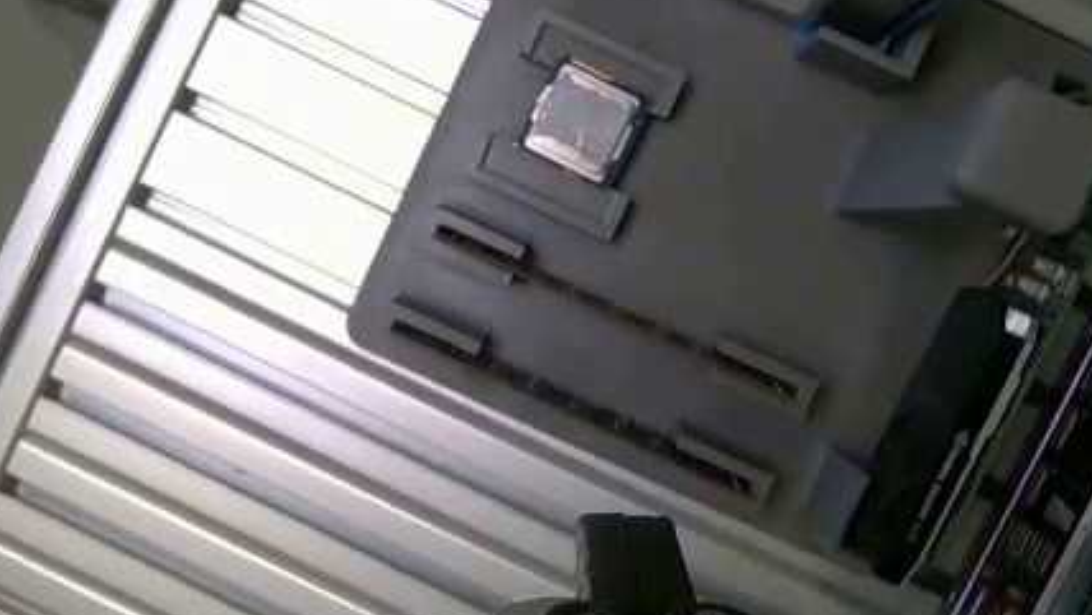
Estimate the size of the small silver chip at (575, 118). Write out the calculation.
Real size ≈ 3.5 cm
Opposite edges: (537, 99), (628, 145)
Apparent size = √((628 - 537)² + (145 - 99)²) = 102 px
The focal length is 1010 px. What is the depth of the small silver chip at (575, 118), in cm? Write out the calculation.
Distance = focal length · real size / apparent size = 1010 · 3.5 / 102 = 34.7 cm
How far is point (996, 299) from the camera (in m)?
0.30
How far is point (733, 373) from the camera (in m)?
0.34
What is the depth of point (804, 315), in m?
0.36
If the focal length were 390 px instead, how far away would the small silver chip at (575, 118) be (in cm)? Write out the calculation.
Distance = focal length · real size / apparent size = 390 · 3.5 / 102 = 13.4 cm
